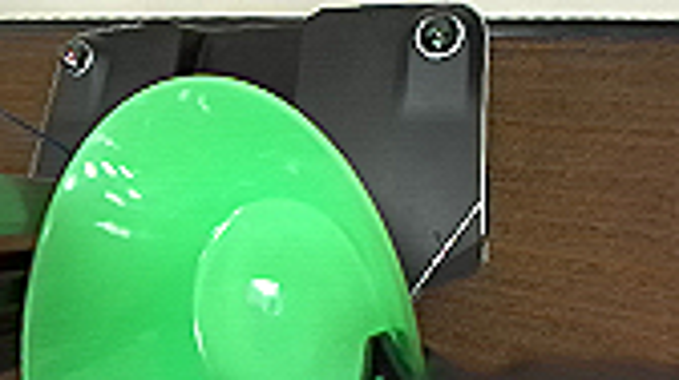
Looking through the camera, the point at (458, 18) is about 42.7 centimetres away.
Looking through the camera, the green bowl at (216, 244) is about 18.7 centimetres away.
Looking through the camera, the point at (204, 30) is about 58.7 centimetres away.
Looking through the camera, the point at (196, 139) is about 17.0 centimetres away.
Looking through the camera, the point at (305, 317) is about 16.8 centimetres away.
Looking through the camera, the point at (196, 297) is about 18.8 centimetres away.
